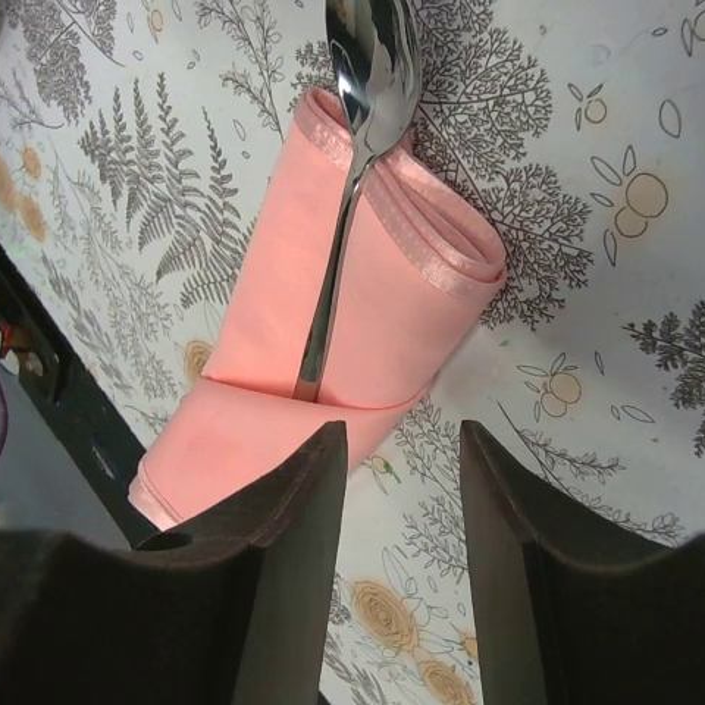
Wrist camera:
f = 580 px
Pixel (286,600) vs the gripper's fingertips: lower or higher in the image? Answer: lower
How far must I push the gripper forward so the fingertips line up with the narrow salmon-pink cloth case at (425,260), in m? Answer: 0.047 meters
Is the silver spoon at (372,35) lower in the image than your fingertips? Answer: no
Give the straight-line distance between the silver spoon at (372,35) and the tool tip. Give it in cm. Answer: 9.9 centimeters
